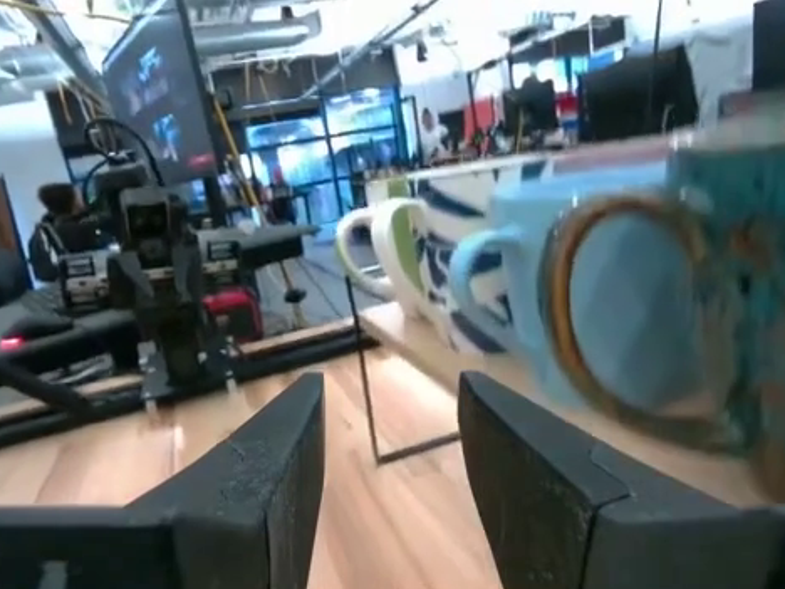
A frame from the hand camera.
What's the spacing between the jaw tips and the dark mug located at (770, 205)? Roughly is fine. About 10 cm.
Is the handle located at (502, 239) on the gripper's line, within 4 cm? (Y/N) N
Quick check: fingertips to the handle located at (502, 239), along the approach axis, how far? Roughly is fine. Around 13 cm to go.
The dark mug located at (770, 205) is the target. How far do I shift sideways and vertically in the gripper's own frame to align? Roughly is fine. Shift 9 cm to the right and 3 cm up.
